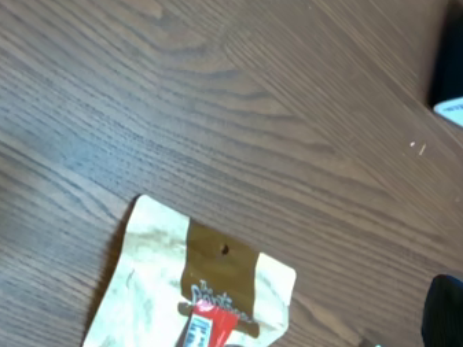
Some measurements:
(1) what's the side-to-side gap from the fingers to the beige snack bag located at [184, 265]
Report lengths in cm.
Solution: Right 0.1 centimeters
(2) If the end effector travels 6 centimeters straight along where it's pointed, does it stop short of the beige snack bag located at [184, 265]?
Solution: Yep
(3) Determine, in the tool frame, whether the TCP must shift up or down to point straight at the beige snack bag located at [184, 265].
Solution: Down
